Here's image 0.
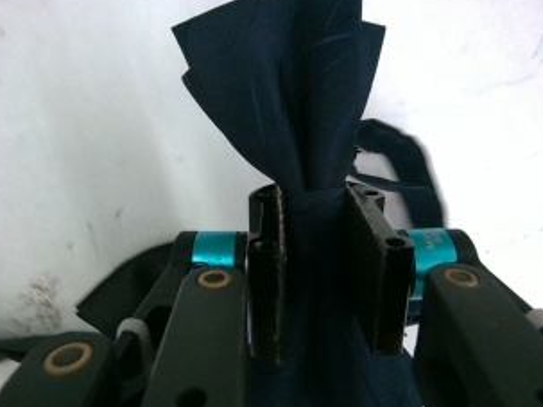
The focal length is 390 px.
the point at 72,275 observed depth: 14.7 cm.
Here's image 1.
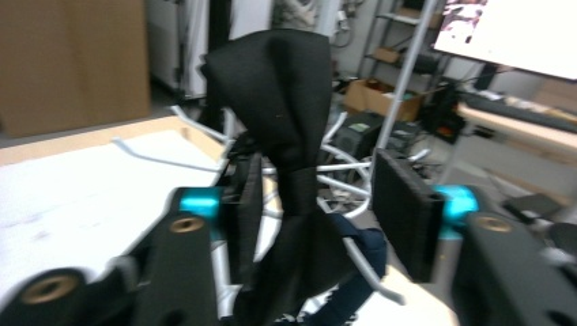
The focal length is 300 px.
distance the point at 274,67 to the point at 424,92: 278.3 cm.
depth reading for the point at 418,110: 251.0 cm.
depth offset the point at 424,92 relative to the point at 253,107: 245.4 cm.
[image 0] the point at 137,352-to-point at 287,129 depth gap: 3.3 cm.
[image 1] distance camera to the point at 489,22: 123.8 cm.
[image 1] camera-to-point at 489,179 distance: 207.2 cm.
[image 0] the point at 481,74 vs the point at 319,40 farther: The point at 481,74.
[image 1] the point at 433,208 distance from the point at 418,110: 270.0 cm.
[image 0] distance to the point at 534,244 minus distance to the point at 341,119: 8.5 cm.
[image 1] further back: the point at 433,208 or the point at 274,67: The point at 274,67.
